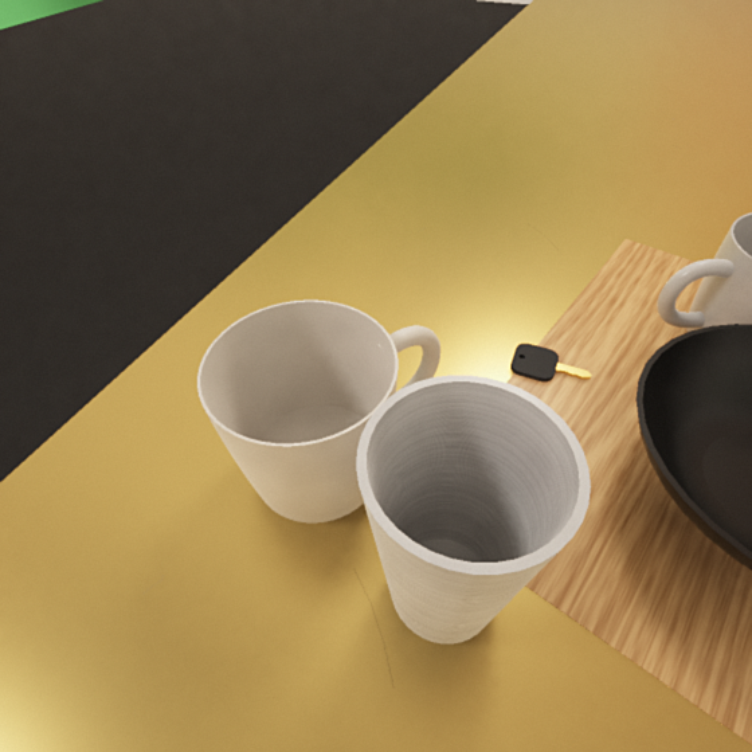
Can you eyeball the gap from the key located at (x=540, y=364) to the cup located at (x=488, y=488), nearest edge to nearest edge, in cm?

12

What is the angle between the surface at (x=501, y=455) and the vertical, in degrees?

6

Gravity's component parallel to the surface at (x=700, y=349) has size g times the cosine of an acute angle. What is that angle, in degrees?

28

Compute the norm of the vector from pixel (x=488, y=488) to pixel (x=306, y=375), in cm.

12

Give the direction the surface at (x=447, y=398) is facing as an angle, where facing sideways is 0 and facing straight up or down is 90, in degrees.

6

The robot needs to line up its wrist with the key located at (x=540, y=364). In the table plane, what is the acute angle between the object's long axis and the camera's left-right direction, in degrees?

23

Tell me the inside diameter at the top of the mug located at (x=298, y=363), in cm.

8

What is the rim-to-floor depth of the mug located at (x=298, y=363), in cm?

7

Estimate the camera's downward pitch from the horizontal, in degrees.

48

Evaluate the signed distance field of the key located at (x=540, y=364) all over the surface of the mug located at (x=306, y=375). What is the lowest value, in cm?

7

